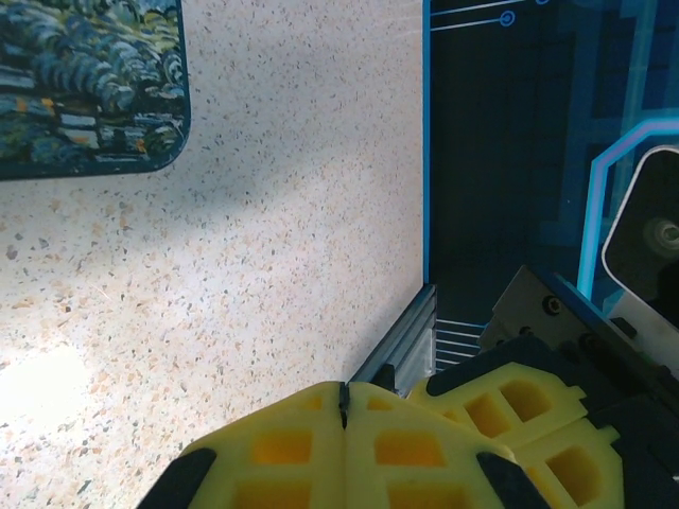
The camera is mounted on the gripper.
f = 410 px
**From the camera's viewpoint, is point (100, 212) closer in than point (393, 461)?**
no

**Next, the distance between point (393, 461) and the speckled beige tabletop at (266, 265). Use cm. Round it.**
19 centimeters

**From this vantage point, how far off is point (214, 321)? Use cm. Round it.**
22 centimeters

